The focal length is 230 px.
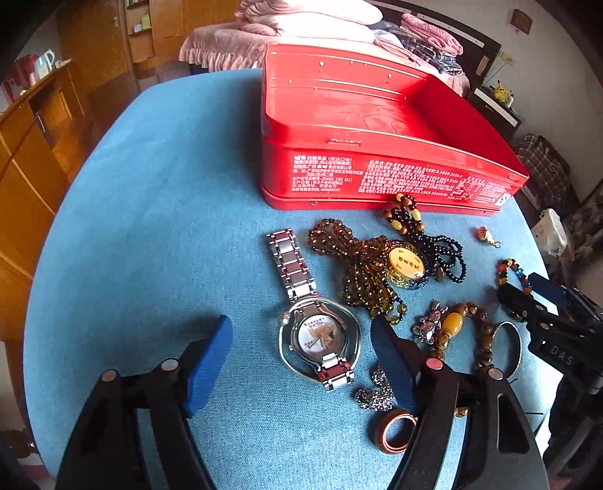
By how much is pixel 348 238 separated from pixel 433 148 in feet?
0.255

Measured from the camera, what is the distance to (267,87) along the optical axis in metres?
0.114

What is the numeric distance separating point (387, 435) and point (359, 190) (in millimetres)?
150

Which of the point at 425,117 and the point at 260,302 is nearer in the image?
the point at 260,302

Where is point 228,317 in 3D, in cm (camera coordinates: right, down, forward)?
(-3.9, 3.3, 11.8)

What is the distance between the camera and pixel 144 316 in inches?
4.35

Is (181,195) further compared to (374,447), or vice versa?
(181,195)

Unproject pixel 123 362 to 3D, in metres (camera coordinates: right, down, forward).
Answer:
(-0.105, 0.062, 0.096)

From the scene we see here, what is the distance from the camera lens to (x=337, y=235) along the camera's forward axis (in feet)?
0.461

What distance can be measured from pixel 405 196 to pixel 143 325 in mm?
186

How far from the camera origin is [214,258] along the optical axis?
133mm

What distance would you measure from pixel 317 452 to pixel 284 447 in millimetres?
18

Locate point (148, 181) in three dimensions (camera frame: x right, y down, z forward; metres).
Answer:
(-0.128, -0.063, 0.156)

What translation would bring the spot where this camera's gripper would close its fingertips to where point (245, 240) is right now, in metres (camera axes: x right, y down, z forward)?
(-0.034, -0.045, 0.010)

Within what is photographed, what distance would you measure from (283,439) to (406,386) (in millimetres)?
71

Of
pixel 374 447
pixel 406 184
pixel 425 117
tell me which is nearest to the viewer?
pixel 374 447

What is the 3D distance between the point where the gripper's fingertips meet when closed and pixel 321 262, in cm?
3.4

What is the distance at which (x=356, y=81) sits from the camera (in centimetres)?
24.7

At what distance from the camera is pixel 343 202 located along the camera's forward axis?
0.151 metres

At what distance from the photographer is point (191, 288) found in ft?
0.402

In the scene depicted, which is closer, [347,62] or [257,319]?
[257,319]

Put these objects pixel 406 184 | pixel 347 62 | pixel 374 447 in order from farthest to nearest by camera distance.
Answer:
pixel 347 62 > pixel 406 184 > pixel 374 447

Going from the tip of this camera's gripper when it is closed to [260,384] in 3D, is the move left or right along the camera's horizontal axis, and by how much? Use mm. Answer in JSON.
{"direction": "left", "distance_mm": 20}

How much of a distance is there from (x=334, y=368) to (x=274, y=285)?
56 mm

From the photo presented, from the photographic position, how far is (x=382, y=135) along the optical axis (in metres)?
0.103

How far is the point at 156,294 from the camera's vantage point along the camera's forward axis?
0.118 meters

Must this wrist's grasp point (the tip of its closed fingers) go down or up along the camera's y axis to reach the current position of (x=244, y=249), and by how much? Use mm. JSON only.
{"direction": "up", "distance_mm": 39}
